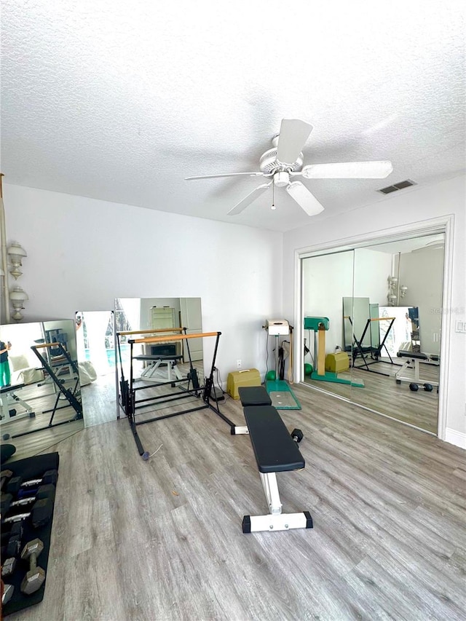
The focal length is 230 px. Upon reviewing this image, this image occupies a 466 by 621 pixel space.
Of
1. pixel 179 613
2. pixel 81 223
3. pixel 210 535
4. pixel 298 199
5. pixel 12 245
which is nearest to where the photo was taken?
pixel 179 613

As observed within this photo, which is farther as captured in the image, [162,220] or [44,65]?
[162,220]

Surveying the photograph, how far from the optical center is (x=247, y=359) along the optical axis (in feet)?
13.2

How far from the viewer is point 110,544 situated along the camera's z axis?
4.59 feet

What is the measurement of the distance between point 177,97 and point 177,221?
198 centimetres

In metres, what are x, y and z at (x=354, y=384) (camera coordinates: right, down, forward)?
(1.90, 1.15, 3.59)

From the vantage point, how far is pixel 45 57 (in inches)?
44.4

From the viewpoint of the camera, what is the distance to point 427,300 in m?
2.66

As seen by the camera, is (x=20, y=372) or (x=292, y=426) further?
(x=292, y=426)

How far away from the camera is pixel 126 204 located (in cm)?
290

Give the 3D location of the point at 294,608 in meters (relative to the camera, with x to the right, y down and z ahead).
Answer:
(0.30, 1.43, 1.11)

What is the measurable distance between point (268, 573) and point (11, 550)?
4.73 ft

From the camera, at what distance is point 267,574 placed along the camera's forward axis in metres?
1.25

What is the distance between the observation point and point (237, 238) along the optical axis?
382 cm

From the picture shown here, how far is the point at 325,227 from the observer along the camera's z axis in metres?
3.51

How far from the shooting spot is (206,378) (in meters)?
3.58

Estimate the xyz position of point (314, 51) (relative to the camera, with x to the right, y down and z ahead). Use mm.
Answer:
(388, -1238, 1100)

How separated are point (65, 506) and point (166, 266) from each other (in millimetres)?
2598

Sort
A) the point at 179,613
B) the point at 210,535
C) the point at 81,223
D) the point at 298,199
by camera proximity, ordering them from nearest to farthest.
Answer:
the point at 179,613, the point at 210,535, the point at 298,199, the point at 81,223

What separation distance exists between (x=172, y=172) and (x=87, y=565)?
286 cm

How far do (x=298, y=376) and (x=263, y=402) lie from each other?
1.96m

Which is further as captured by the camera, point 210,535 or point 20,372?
point 20,372

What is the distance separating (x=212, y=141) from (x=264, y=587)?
9.07 feet
